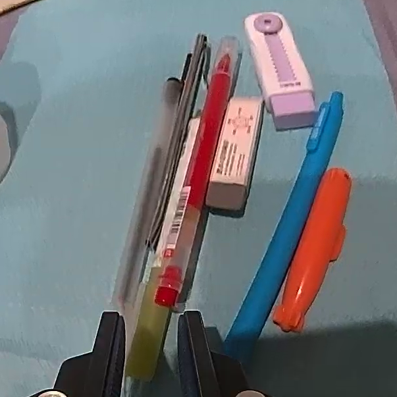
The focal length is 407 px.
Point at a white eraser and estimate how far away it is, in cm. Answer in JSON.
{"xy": [236, 155], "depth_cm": 16.5}
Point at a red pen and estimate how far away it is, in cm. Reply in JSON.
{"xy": [200, 164], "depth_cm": 16.5}
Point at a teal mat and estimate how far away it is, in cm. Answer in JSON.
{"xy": [39, 283], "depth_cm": 17.3}
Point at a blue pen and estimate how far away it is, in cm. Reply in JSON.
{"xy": [295, 217], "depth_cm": 15.0}
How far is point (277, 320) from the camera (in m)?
0.14
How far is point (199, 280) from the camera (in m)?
0.15
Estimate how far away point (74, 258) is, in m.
0.17
